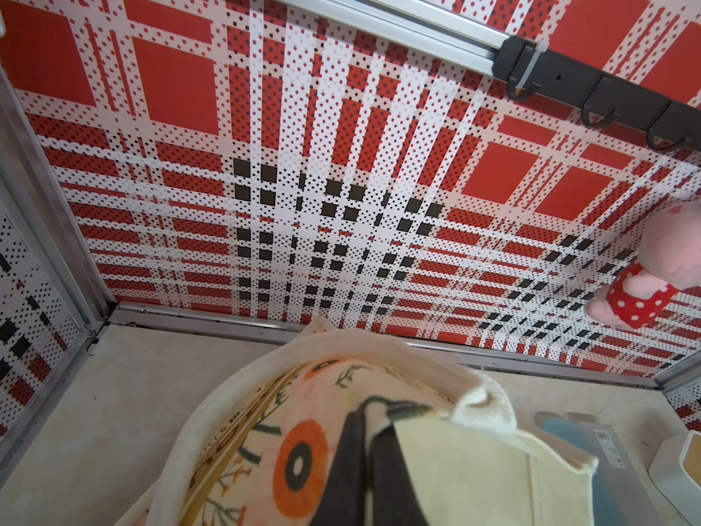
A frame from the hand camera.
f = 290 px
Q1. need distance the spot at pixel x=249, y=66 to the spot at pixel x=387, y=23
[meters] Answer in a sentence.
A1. I get 0.134 m.

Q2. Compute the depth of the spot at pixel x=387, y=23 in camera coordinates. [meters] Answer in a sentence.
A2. It's about 0.238 m away.

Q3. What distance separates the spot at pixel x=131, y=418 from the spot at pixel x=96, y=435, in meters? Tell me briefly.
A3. Looks like 0.035 m.

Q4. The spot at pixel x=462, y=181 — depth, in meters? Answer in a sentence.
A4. The depth is 0.370 m.

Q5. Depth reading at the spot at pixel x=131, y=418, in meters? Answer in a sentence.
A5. It's 0.397 m away.

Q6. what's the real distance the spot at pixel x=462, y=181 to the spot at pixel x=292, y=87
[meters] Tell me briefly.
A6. Looks like 0.224 m.

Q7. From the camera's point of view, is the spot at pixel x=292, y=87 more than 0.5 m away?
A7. No

